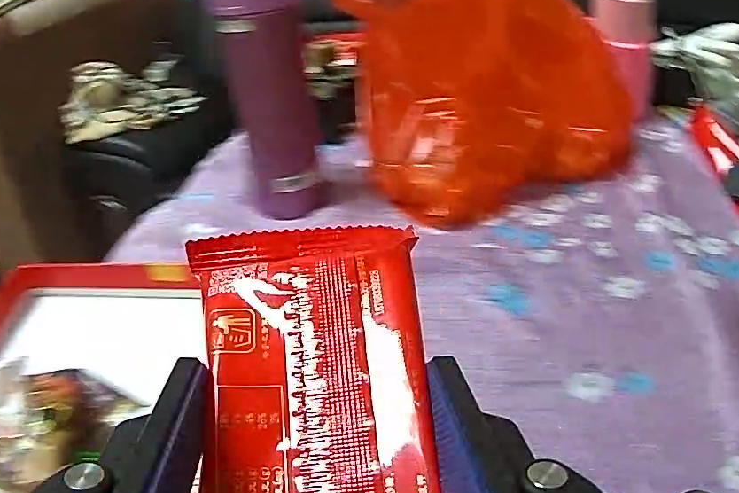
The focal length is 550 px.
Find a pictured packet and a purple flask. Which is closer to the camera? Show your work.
Pictured packet: pixel (30, 418), depth ≈ 23.1 cm
Purple flask: pixel (267, 89), depth ≈ 40.4 cm
Compare the depths: 23.1 < 40.4
Closer to the camera: pictured packet
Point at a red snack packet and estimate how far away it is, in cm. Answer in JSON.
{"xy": [322, 445], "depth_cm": 11.0}
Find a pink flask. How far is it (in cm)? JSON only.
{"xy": [625, 29], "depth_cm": 47.4}
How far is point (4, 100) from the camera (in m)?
1.145
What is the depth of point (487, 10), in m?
0.363
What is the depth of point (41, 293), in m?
0.380
